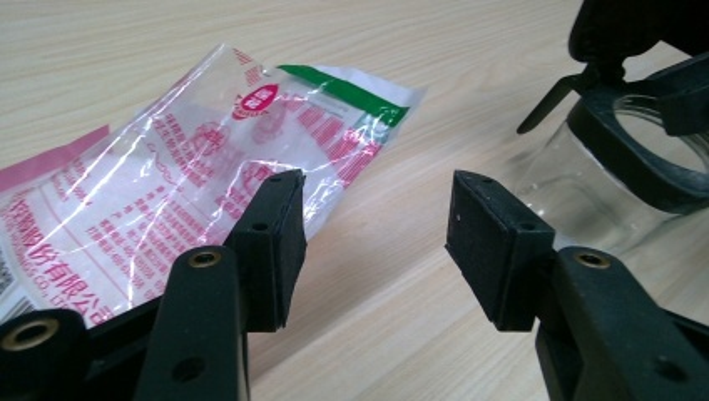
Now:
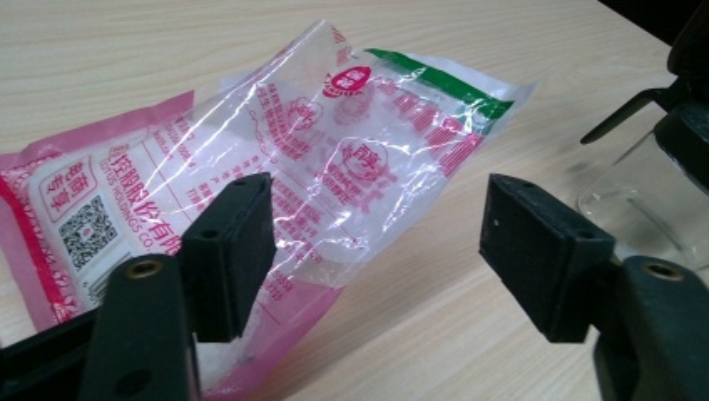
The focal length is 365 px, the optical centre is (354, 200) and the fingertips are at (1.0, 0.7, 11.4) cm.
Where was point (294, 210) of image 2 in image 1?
[194, 237]
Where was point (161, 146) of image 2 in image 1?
[57, 188]
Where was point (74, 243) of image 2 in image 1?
out of view
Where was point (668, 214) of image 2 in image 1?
[605, 198]
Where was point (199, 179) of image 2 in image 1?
[99, 216]
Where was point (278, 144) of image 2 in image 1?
[185, 172]
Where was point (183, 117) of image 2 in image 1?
[80, 158]
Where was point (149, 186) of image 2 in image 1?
[45, 229]
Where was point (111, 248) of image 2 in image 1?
[7, 293]
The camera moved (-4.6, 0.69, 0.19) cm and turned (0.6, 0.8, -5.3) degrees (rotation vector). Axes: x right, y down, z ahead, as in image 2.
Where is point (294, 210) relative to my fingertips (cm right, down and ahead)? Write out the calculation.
Match in image 1: (194, 237)
Lens distortion: small
Without the rotation = (194, 237) rotated by (-0.6, -0.8, 5.3) degrees = (185, 226)
Disparity in x = 185 − 294 = -109 px
Pixels from centre = 185 − 354 = -169 px
Depth = (focal length × move right − pixels from centre × move ahead) / disparity = (365 × (-4.6) − (-169) × 0.19) / (-109) = (-1679 − (-32.11)) / (-109) = -1646.89 / (-109) = 15.1 cm
Right of the camera = (x − centre x) × depth / focal length = (294 − 354) × 15.1 / 365 = -2.5 cm
Down from the camera = (y − centre y) × depth / focal length = (210 − 200) × 15.1 / 365 = 0.4 cm
From the fingertips = (right, down, depth) − fingertips = (-2.5, 0.4, 15.1) − (1.0, 0.7, 11.4) = (-3.5, -0.3, 3.7) cm
Is that point where the fingertips would close? no
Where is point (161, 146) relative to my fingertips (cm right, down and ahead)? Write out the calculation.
Match in image 1: (57, 188)
Lens distortion: small
Without the rotation = (57, 188) rotated by (-0.6, -0.8, 5.3) degrees = (51, 164)
Disparity in x = 51 − 161 = -110 px
Pixels from centre = 51 − 354 = -303 px
Depth = (focal length × move right − pixels from centre × move ahead) / disparity = (365 × (-4.6) − (-303) × 0.19) / (-110) = (-1679 − (-57.57)) / (-110) = -1621.43 / (-110) = 14.7 cm
Right of the camera = (x − centre x) × depth / focal length = (161 − 354) × 14.7 / 365 = -7.8 cm
Down from the camera = (y − centre y) × depth / focal length = (146 − 200) × 14.7 / 365 = -2.2 cm
From the fingertips = (right, down, depth) − fingertips = (-7.8, -2.2, 14.7) − (1.0, 0.7, 11.4) = (-8.8, -2.9, 3.3) cm
Is that point where the fingertips would close? no
